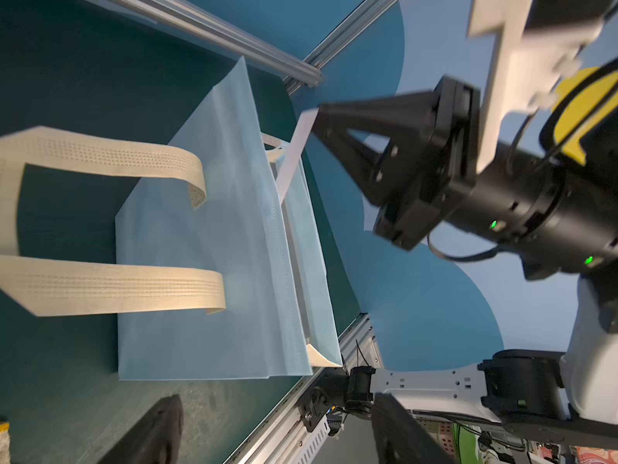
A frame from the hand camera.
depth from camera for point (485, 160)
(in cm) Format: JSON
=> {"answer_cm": 15.9}
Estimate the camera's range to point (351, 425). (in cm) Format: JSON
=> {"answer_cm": 66.2}
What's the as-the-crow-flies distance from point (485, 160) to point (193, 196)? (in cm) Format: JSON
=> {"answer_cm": 19.7}
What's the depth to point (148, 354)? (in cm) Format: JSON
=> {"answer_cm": 24.2}
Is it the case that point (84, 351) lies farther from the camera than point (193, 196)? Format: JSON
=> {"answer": true}
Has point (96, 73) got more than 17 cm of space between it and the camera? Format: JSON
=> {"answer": true}
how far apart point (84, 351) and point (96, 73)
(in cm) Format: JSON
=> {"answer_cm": 36.5}
